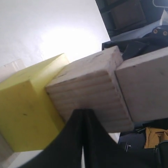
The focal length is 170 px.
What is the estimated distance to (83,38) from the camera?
577 millimetres

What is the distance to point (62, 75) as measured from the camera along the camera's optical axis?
130 millimetres

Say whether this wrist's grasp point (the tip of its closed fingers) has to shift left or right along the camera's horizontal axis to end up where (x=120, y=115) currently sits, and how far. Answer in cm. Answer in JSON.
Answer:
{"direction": "right", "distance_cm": 2.3}

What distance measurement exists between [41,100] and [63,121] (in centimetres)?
2.5

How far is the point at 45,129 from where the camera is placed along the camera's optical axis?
0.134 m

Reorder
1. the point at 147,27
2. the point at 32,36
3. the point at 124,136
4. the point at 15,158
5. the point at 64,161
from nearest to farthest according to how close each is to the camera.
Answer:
the point at 64,161 < the point at 15,158 < the point at 32,36 < the point at 124,136 < the point at 147,27

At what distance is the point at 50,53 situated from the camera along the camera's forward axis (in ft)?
1.272

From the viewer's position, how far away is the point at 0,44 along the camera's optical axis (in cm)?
27.5

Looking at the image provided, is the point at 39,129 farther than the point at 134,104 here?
Yes

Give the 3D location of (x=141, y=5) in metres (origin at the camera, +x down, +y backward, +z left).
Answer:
(-1.492, -3.239, -1.099)

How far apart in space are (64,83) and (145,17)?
3.637 m

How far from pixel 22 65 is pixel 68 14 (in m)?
0.381

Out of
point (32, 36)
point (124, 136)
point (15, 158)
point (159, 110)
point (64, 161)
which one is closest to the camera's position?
point (64, 161)

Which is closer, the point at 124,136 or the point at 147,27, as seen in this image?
the point at 124,136

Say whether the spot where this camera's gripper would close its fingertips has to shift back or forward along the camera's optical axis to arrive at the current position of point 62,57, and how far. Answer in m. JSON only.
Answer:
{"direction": "forward", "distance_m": 0.037}

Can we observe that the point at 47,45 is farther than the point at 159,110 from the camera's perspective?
Yes

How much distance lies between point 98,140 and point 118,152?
0.011 meters

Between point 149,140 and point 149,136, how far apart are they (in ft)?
0.147

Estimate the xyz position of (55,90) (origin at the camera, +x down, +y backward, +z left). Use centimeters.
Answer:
(0.4, -11.8, 2.0)

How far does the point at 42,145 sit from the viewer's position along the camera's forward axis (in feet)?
0.475

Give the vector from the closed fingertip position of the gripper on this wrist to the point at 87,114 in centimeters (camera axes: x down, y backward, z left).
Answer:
(-0.8, 1.5, -0.1)

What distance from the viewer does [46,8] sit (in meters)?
0.424

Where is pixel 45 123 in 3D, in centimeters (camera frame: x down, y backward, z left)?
(3.0, -13.2, 2.9)

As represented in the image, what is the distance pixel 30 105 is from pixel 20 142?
47 mm

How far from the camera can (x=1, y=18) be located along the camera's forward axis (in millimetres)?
291

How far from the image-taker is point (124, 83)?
0.111 metres

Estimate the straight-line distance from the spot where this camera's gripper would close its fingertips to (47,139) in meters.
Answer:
0.039
